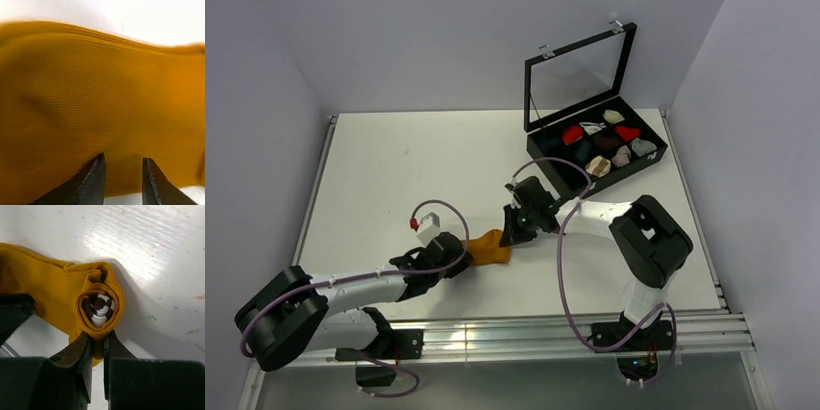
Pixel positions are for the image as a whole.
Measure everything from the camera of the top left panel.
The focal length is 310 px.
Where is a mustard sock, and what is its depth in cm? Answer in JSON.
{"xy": [81, 101], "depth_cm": 13.6}
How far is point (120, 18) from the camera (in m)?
0.14
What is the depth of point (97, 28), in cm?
13.9
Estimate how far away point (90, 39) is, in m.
0.13
